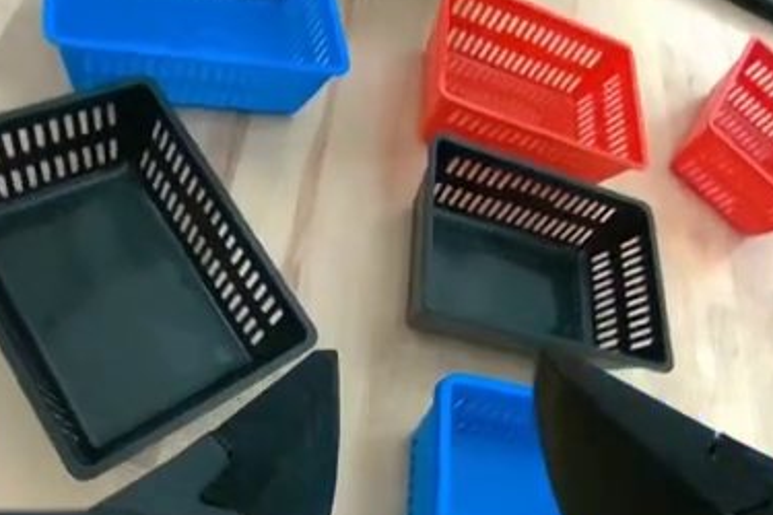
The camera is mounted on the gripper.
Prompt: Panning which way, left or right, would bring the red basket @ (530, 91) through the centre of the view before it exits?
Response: right

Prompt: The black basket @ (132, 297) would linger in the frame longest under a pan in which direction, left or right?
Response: left

